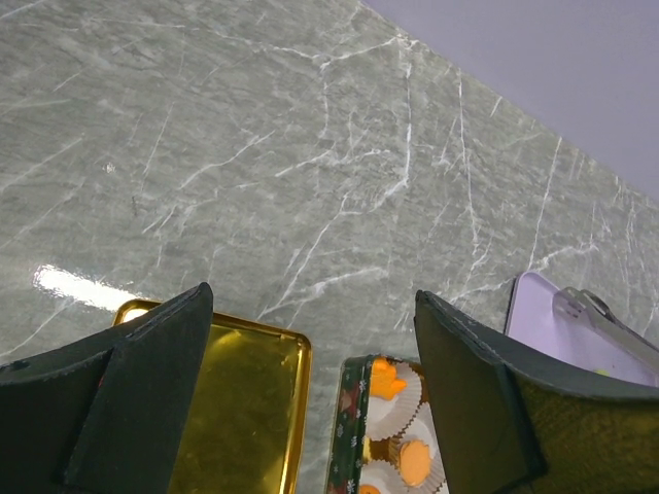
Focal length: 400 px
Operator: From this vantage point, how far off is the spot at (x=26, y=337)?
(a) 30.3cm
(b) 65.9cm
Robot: (a) 30.3cm
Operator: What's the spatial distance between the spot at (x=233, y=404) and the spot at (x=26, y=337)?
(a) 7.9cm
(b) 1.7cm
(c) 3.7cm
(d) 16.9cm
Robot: (d) 16.9cm
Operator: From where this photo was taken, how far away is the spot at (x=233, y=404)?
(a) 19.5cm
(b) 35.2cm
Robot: (b) 35.2cm
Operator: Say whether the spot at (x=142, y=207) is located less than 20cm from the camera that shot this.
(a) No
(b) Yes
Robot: (a) No
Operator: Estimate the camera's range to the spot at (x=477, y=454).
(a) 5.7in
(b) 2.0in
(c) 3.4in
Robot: (c) 3.4in
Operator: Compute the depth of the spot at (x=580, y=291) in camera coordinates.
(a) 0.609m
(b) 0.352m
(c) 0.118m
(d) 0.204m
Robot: (a) 0.609m
